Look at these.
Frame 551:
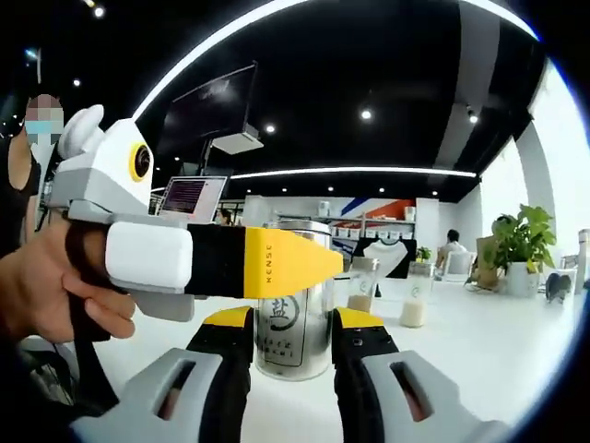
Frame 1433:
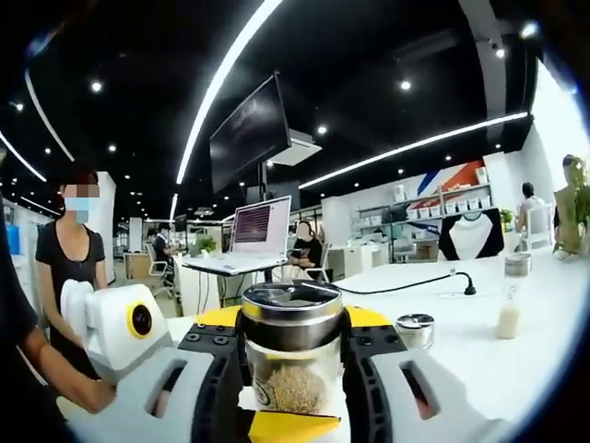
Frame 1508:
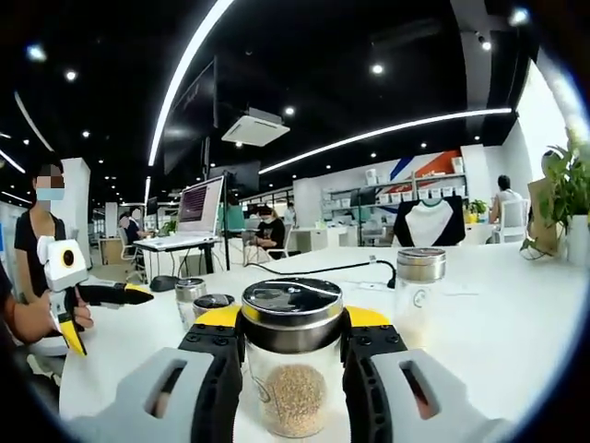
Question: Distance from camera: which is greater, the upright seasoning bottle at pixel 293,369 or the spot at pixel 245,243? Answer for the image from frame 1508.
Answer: spot at pixel 245,243

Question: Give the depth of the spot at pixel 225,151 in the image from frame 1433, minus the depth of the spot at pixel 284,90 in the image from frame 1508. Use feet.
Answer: -5.5

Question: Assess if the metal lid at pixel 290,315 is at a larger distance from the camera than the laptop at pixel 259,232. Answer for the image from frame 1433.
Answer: No.

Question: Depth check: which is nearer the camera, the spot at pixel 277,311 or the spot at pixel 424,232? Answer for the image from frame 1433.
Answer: spot at pixel 277,311

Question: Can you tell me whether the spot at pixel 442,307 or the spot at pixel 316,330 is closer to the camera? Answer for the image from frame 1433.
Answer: spot at pixel 316,330

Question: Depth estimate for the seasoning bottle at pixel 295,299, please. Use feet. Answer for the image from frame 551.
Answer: 0.3

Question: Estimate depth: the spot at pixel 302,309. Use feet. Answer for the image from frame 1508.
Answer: 0.3

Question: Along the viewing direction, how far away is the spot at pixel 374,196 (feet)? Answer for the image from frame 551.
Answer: 17.0

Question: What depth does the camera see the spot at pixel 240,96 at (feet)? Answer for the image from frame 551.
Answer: 2.0

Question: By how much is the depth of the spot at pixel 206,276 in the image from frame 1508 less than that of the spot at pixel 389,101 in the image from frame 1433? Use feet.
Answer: 6.0

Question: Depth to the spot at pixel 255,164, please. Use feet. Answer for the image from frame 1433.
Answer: 2.4

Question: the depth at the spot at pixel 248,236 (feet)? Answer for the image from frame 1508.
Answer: 8.0

